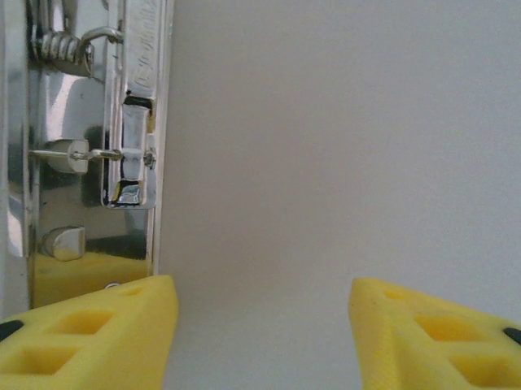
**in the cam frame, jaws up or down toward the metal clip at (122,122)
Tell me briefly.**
Up, in the image.

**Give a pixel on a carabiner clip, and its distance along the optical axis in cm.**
I don't see a carabiner clip.

